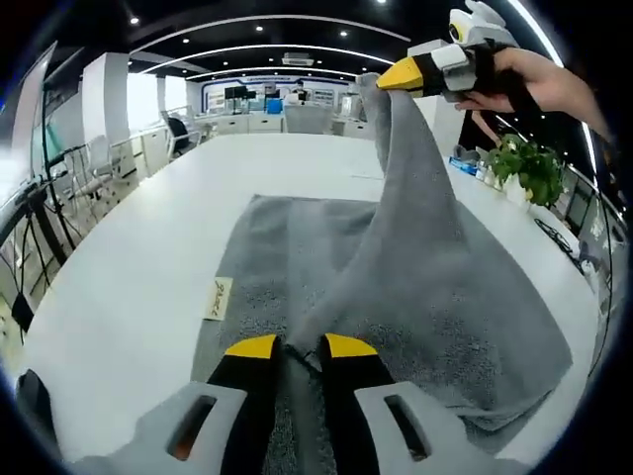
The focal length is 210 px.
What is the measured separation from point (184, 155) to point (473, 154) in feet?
3.80

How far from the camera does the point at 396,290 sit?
0.15 meters

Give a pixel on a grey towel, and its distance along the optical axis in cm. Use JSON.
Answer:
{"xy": [396, 287], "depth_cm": 15.1}

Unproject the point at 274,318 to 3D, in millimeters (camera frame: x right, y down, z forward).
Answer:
(-23, 51, 133)

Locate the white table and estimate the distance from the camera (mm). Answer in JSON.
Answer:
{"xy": [129, 267], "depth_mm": 153}

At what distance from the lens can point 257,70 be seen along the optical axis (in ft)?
15.78

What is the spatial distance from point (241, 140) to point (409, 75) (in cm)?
69.4

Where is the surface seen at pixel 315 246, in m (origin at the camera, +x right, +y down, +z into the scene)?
(0.005, 0.005, 0.200)

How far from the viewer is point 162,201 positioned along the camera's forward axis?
0.881 ft

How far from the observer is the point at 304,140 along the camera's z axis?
716 mm

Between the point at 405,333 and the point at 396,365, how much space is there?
2.3 centimetres

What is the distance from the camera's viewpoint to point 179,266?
0.543 ft

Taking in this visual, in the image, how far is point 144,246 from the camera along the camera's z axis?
0.18 meters

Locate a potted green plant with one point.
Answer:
(524, 175)

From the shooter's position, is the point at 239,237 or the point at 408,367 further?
the point at 239,237

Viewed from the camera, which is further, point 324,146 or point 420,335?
point 324,146

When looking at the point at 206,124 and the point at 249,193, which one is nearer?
the point at 249,193

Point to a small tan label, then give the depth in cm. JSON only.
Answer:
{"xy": [217, 297], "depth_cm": 14.4}

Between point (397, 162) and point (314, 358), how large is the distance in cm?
15.2

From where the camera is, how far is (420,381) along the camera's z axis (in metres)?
0.09

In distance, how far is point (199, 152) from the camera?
0.53m
